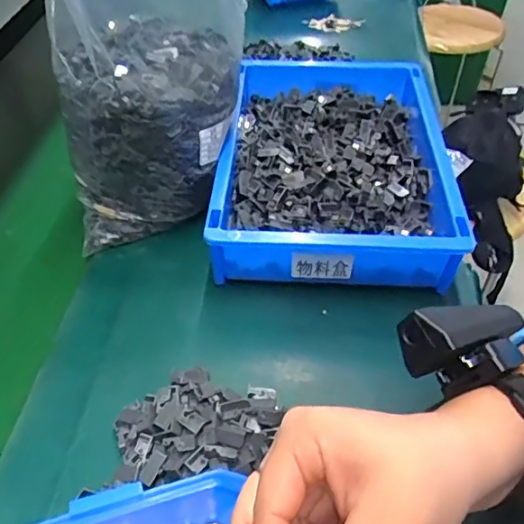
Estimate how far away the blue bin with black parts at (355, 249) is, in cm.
51.7
